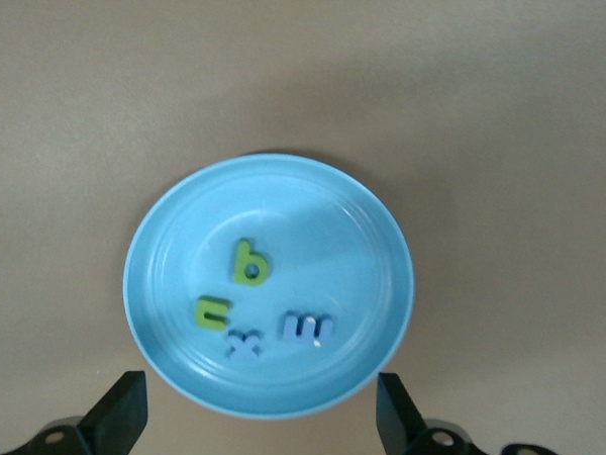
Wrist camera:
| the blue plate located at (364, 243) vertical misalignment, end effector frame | 5.5cm up. |
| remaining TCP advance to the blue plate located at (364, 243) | 12.2cm. |
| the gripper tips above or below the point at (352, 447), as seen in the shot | Above. |
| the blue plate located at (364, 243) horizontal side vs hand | Right. |
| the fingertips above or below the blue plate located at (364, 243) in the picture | Below. |
